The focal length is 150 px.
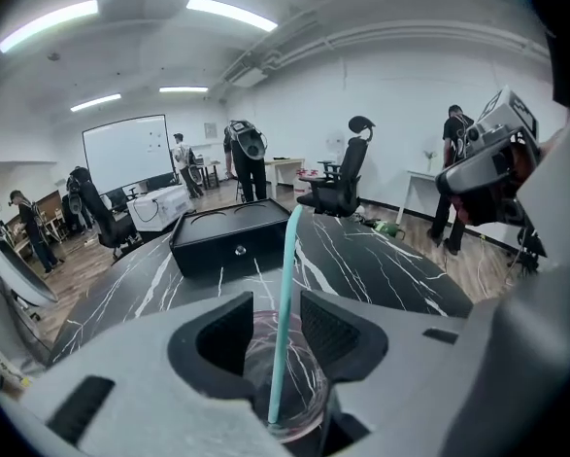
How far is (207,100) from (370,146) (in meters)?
5.307

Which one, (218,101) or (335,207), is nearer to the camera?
(335,207)

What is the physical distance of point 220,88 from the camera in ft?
10.501

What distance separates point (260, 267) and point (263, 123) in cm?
438.2

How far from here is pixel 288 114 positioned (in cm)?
285.8

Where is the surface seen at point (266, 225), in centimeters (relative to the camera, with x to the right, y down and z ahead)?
(-3.5, -0.6, 27.6)

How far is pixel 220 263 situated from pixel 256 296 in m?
0.100

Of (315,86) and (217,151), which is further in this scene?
(217,151)

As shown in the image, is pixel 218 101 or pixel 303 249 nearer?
pixel 303 249

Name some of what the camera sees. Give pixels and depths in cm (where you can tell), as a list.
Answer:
- black box [233,240]: 25.7 cm
- clear cup [300,401]
- teal straw [284,295]: 10.3 cm

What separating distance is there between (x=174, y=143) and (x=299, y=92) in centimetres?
395.8

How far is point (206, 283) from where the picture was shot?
23.9 cm

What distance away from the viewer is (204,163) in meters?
3.829

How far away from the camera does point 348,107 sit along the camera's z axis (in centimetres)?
203.1

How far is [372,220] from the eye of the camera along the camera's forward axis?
4.983 feet

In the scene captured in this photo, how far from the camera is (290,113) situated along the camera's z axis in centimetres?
281.0

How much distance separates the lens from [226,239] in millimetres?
250

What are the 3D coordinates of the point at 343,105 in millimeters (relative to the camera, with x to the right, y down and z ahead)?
(1095, -2209, 2069)
